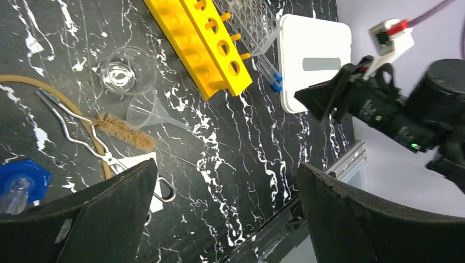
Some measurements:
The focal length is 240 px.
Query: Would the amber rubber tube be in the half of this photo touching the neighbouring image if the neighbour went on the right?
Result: No.
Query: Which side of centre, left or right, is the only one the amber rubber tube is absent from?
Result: Right.
